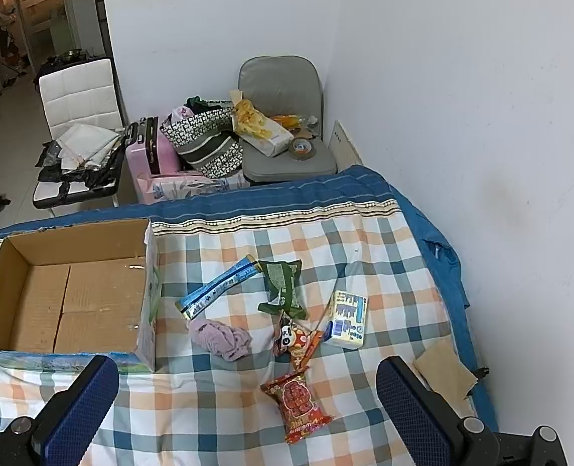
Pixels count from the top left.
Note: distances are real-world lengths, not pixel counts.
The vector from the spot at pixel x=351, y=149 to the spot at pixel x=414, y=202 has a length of 45.0 centimeters.
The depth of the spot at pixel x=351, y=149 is 119.3 centimeters.
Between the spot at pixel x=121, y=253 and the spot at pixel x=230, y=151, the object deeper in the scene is the spot at pixel x=230, y=151.
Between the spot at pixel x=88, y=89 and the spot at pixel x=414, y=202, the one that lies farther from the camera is the spot at pixel x=88, y=89.
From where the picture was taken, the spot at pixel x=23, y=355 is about 30.4 centimeters away.
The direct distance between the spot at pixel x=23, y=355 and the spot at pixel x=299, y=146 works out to 119.5 centimeters.
